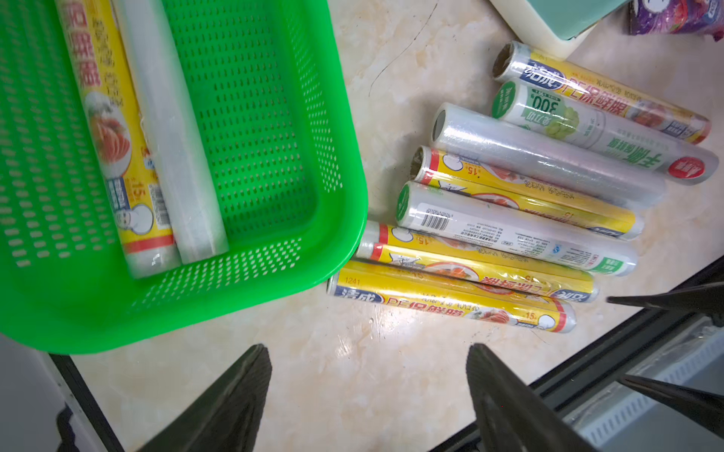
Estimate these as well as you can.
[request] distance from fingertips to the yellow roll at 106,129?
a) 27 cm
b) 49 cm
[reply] a)
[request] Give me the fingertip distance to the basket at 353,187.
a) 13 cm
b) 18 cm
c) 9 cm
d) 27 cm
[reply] a)
